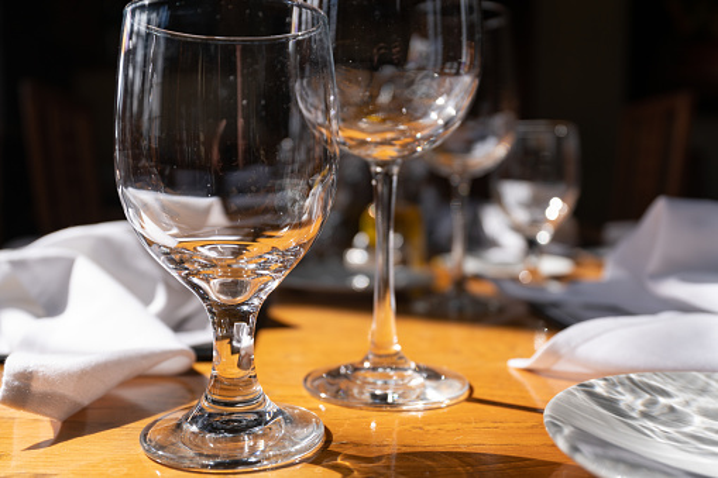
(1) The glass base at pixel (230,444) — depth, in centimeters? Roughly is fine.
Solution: 46cm
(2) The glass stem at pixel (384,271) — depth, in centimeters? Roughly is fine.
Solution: 57cm
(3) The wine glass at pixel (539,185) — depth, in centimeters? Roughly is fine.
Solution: 93cm
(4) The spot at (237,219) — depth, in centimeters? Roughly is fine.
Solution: 46cm
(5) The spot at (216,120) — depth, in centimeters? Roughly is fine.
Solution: 46cm
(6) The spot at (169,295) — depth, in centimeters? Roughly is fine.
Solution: 64cm
